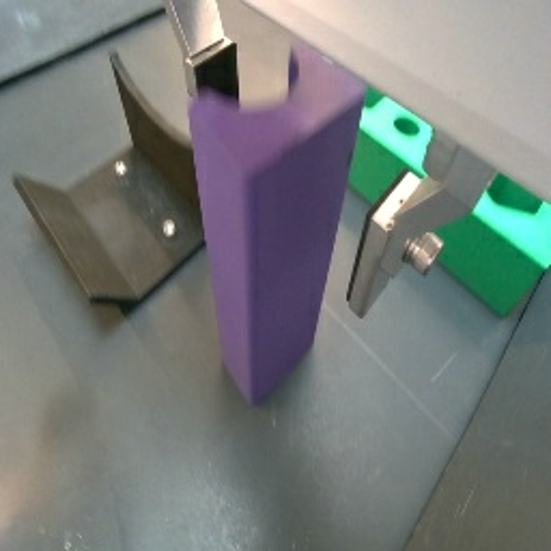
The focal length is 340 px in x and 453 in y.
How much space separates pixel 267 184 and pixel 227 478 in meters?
0.149

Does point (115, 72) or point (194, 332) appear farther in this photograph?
point (115, 72)

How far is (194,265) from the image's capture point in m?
0.270

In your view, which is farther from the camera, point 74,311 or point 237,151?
point 74,311

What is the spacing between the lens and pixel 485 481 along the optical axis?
0.181 metres

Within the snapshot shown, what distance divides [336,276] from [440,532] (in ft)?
0.468

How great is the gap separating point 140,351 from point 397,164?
0.726 feet

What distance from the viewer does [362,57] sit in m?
0.078

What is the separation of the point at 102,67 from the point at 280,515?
40.7cm

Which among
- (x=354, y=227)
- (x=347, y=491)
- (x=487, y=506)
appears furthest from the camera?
(x=354, y=227)

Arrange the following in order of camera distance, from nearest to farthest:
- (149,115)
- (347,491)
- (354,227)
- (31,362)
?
(347,491) < (31,362) < (149,115) < (354,227)

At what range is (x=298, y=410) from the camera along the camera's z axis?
0.221 metres

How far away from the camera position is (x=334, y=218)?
0.157 meters

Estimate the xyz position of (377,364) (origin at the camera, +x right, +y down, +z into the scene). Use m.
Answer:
(0.076, 0.047, 0.236)

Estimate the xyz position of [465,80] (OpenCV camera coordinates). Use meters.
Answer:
(0.038, -0.028, 0.064)

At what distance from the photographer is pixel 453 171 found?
0.091 m

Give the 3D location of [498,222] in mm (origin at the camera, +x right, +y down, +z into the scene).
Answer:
(159, -27, 231)

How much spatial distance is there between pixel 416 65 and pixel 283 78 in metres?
0.352

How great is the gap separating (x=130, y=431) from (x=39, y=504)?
5.5cm

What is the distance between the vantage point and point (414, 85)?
72 mm

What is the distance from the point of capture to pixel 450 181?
92 mm

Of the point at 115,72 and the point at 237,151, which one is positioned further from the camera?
the point at 115,72

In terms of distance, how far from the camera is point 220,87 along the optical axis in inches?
5.58
